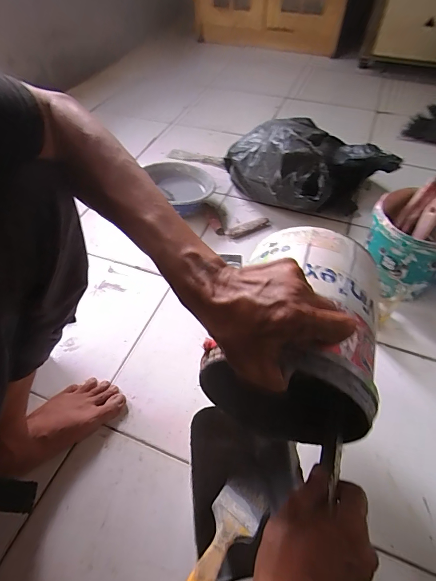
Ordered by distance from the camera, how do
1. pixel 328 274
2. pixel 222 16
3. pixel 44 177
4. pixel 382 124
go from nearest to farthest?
pixel 44 177, pixel 328 274, pixel 382 124, pixel 222 16

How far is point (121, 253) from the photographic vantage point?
0.776m

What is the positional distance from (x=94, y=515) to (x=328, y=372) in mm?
393

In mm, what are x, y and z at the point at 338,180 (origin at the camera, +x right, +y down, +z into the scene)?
(297, -273, 873)

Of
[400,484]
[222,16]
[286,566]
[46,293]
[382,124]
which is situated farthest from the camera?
[222,16]

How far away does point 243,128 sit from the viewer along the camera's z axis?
4.258ft

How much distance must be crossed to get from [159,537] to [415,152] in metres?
1.191

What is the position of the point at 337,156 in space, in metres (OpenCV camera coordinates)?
(0.296, -0.332, 0.873)

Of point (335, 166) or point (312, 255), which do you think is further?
point (335, 166)

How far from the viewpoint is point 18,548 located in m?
0.428

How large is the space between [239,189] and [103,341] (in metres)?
0.519

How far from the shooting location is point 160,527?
460 millimetres

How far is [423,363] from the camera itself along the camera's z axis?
62.1 cm

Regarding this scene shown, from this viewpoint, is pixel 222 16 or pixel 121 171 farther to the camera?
pixel 222 16

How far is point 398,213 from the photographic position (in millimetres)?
684

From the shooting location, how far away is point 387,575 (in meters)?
0.434

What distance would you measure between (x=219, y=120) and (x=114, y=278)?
0.849 metres

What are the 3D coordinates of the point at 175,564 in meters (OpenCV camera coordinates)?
(-0.055, 0.351, 0.434)

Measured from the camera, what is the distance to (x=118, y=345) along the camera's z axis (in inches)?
25.19

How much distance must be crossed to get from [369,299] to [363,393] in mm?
112

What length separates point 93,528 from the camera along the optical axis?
45.4cm

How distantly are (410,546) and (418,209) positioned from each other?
53.7 cm

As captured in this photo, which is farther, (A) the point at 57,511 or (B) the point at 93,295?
(B) the point at 93,295
